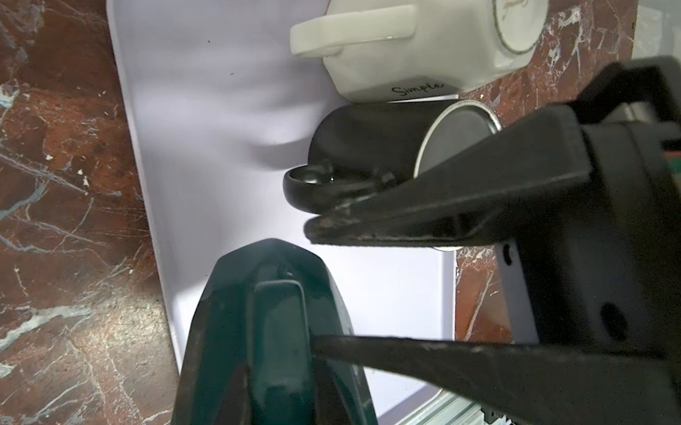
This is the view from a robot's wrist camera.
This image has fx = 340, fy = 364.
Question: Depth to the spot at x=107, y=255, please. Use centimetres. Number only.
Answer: 18.1

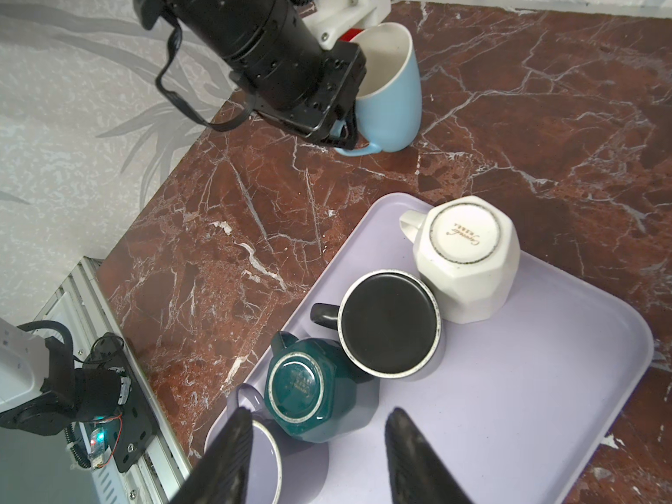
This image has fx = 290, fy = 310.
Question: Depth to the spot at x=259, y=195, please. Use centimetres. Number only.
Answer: 46.7

